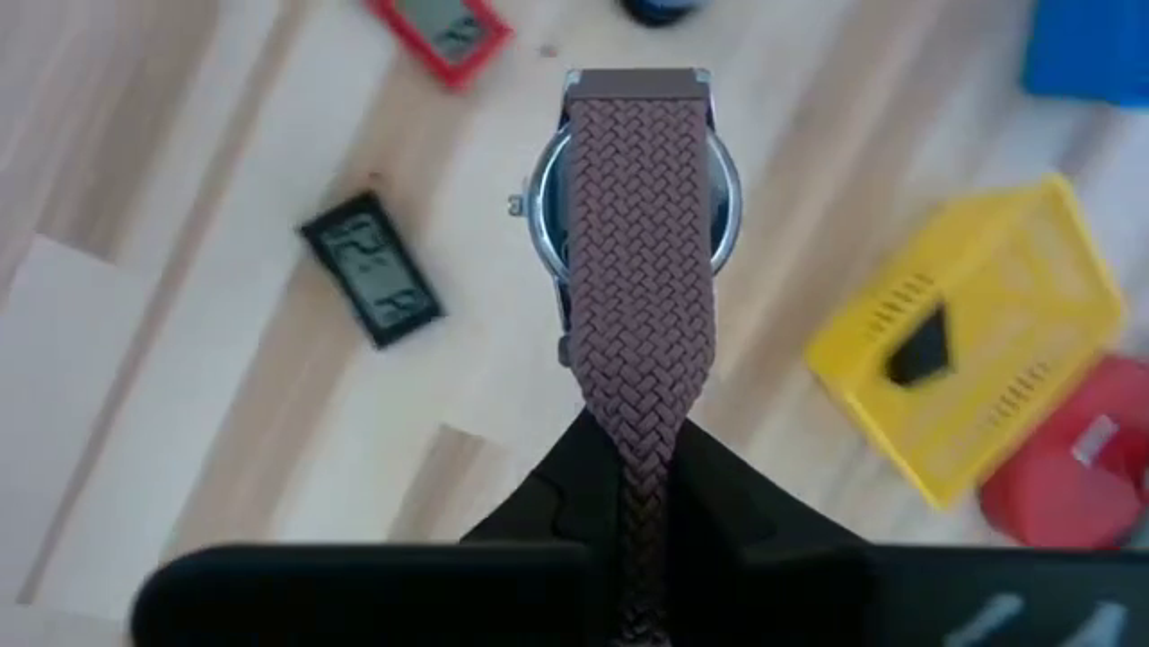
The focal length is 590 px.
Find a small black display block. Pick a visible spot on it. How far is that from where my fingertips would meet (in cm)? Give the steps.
Where the fingertips would meet: pixel (631, 428), depth ≈ 10.9 cm
Small black display block: pixel (374, 270), depth ≈ 24.5 cm
Forward = object depth - fingertip depth = 24.5 - 10.9 = 13.6 cm
Right of the fingertips ≈ -9.5 cm
Down from the fingertips ≈ -4.3 cm
Total distance = √(forward² + right² + down²) = √(13.6² + (-9.5)² + (-4.3)²) = 17.1 cm
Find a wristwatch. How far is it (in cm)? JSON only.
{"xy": [640, 189], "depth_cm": 9.2}
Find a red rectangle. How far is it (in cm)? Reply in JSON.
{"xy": [440, 33], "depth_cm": 23.4}
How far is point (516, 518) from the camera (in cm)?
6.4
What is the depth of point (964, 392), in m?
0.343
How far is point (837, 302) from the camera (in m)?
0.332
